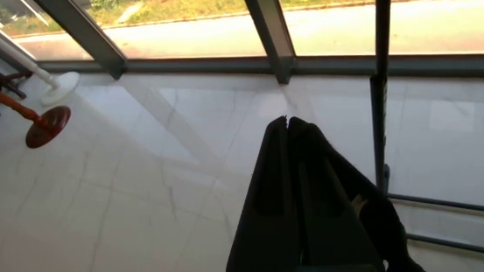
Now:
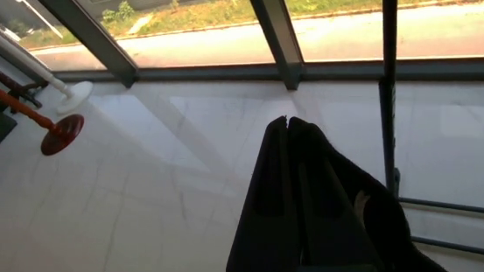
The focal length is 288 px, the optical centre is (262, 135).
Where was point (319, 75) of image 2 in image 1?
[311, 69]
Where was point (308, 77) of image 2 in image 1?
[300, 71]
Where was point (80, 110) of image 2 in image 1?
[66, 102]
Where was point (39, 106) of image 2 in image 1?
[23, 97]
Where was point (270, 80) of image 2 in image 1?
[262, 73]
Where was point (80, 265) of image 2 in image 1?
[67, 260]
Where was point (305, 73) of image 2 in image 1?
[297, 67]
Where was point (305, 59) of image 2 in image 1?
[297, 53]
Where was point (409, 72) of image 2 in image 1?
[401, 67]
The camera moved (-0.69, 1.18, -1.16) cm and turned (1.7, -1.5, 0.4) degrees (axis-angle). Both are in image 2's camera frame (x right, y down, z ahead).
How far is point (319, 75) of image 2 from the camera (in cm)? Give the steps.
Same point in image 1: (311, 69)
Lens distortion: small
Corrected for the turn = (311, 69) rotated by (-1.7, 1.5, -0.4) degrees = (318, 77)
Shift in y = 77 − 75 = 2 px, too small to triangulate
Depth by eye ≈ 122.4 cm
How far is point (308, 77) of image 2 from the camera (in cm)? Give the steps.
Same point in image 1: (300, 71)
Lens distortion: small
Corrected for the turn = (300, 71) rotated by (-1.7, 1.5, -0.4) degrees = (307, 79)
Shift in y = 79 − 77 = 2 px, too small to triangulate
Depth by eye ≈ 125.0 cm
